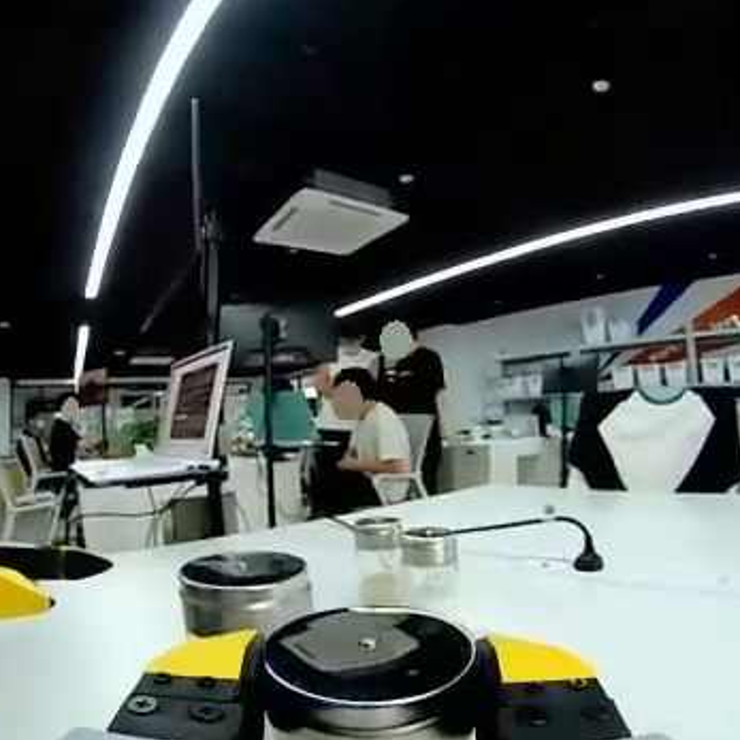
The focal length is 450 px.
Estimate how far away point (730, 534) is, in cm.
49.6
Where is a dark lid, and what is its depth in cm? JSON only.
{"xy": [235, 566], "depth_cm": 17.2}
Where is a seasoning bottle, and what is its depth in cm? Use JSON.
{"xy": [367, 683], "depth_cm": 8.4}
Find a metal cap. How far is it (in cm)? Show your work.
Pixel: (429, 544)
Endpoints: (401, 547), (455, 547)
Apparent size = 455 - 401 = 54 px
True size ≈ 4.2 cm
Distance from the camera = focal length · true size / apparent size = 450 · 4.2 / 54 = 35.0 cm
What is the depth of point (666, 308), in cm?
406.0
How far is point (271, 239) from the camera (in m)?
3.279
